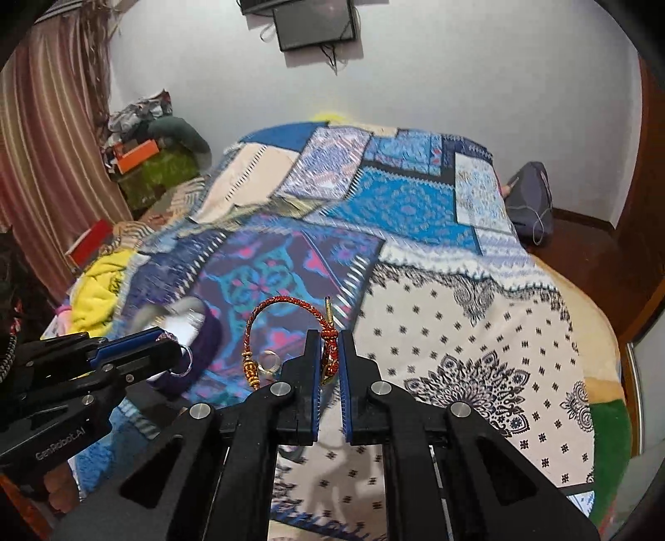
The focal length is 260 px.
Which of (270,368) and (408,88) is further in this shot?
(408,88)

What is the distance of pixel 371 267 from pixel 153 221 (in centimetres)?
105.8

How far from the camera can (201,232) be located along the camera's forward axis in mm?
356

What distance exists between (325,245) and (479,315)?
183 millimetres

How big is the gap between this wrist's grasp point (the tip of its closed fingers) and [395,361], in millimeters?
103

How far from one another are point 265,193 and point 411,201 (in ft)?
1.075

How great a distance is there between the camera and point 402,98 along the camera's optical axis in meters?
1.048

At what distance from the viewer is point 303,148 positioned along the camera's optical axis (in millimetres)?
645

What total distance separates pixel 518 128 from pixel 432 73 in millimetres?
550

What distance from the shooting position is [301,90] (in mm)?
1142

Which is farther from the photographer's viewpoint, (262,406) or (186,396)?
(186,396)

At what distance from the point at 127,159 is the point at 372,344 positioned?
1687 millimetres

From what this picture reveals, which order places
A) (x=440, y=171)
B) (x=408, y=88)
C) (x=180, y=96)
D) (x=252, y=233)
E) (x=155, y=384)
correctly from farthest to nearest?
(x=180, y=96) → (x=408, y=88) → (x=440, y=171) → (x=252, y=233) → (x=155, y=384)

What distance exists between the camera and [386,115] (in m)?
1.145

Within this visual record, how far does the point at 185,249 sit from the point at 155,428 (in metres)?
0.252

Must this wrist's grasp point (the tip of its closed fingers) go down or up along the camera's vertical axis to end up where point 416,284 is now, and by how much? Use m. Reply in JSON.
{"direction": "up", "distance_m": 0.028}

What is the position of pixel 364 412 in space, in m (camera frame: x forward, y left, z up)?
(0.073, -0.013, -0.043)

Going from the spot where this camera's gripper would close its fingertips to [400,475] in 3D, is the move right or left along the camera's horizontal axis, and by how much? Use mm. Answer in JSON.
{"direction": "right", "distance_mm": 17}

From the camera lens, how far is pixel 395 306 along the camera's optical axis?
0.749 ft

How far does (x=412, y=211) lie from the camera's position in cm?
46.1

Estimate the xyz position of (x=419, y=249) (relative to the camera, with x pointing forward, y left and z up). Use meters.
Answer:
(0.313, -0.122, 0.033)

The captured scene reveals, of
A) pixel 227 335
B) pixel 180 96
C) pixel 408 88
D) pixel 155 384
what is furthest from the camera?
pixel 180 96

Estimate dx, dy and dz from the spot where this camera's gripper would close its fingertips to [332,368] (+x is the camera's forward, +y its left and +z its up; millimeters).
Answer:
(-16, -3, -7)

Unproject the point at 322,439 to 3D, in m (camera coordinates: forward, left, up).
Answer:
(0.165, 0.001, -0.123)

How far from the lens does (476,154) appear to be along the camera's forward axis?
53.4cm

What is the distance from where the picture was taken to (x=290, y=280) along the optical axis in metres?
0.261

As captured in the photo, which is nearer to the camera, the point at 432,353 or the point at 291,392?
the point at 291,392
